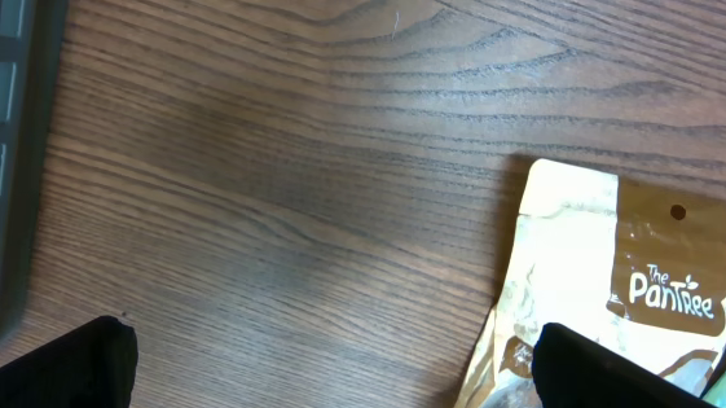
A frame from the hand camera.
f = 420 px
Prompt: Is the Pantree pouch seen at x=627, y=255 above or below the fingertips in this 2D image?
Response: Above.

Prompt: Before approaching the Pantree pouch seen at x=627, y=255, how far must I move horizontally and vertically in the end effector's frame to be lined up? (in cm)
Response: 13.9 cm to the right; 4.0 cm down.

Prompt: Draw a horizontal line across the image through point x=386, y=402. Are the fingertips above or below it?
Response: Above.

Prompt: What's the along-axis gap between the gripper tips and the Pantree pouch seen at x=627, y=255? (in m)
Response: 0.091 m.

